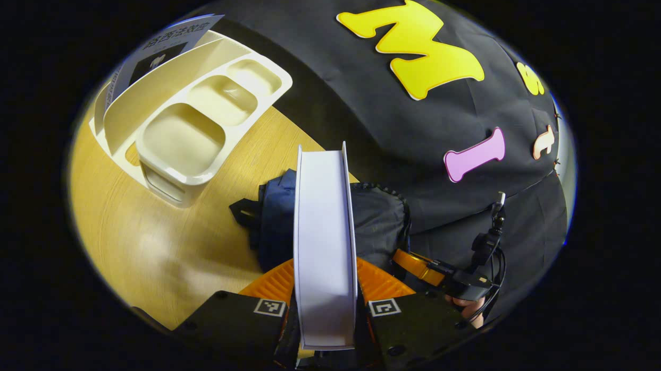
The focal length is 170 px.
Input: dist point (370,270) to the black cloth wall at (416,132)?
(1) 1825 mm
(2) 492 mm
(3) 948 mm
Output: 2
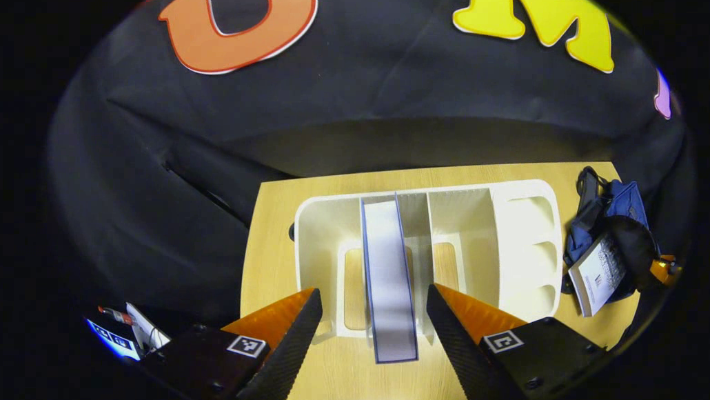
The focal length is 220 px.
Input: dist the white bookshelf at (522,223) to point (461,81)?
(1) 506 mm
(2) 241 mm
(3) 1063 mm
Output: 2
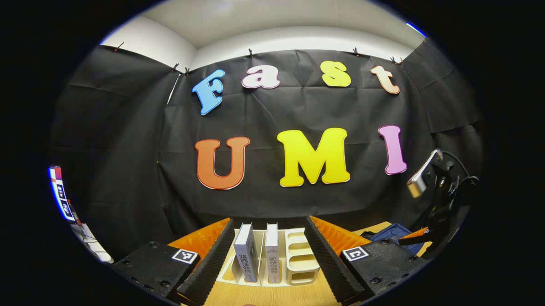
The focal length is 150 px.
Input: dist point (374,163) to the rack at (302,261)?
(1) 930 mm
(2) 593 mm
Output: 2
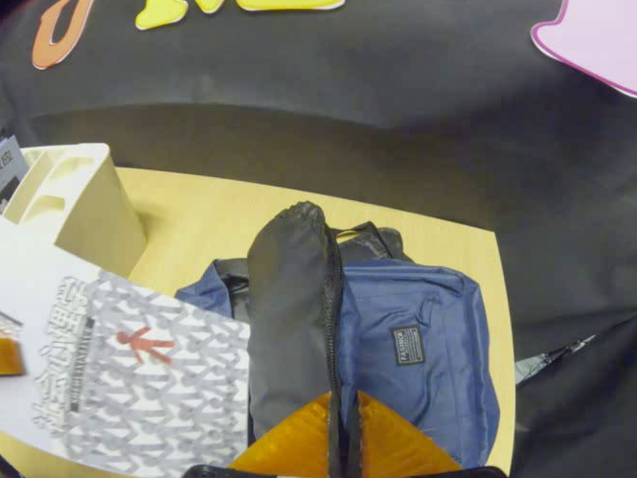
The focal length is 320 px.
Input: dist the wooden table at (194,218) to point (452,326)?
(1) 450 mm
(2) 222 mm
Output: 1
